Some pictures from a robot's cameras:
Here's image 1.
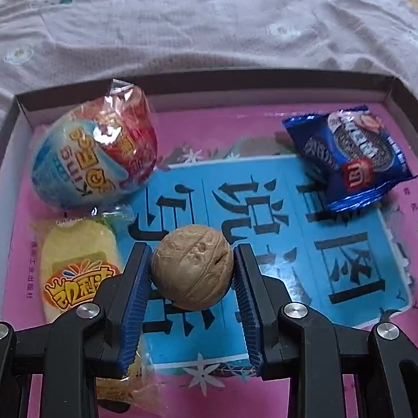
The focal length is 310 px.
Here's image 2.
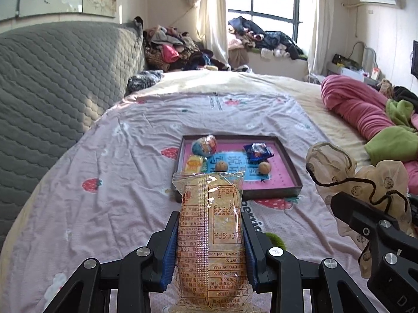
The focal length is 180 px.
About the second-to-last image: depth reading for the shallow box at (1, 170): 0.163 m
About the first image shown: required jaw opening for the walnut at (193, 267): 0.030 m
